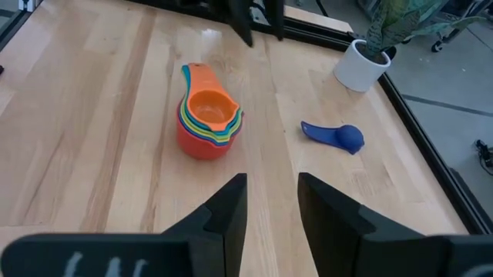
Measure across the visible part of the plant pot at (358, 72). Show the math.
Actual size: about 8.6 cm
Edges: (343, 55), (377, 78)
Apparent size = sqrt((377 - 343)^2 + (78 - 55)^2) = 41 px
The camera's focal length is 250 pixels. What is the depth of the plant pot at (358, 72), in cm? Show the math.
Depth = focal length * actual size / apparent size = 250 * 8.6 / 41 = 52.4 cm
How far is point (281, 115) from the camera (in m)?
0.437
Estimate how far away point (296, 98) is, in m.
0.479
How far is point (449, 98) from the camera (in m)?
2.501
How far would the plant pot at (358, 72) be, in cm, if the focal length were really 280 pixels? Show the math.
Depth = focal length * actual size / apparent size = 280 * 8.6 / 41 = 58.7 cm
